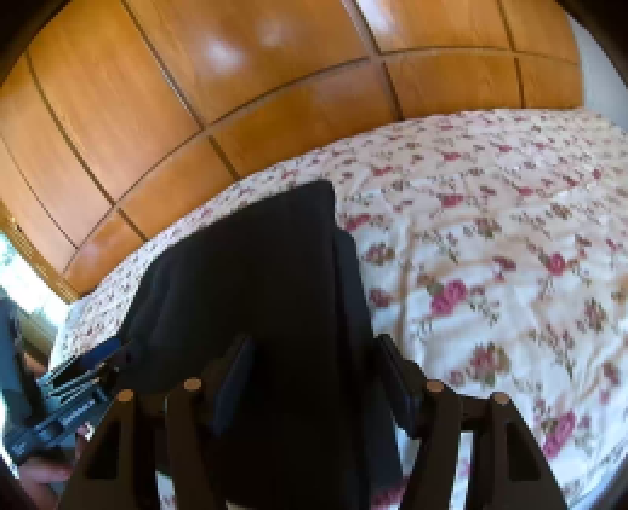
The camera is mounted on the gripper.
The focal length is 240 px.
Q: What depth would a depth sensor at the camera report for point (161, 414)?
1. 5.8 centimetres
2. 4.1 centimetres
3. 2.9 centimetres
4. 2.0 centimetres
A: 1
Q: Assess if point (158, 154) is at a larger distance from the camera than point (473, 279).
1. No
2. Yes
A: 2
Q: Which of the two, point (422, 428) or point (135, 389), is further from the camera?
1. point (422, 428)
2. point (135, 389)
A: 2
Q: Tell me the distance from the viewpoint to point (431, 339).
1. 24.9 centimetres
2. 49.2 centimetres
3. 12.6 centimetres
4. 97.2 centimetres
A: 3
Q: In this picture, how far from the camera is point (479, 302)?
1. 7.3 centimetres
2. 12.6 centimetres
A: 2
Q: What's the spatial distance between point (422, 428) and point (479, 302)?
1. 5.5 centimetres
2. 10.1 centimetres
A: 2
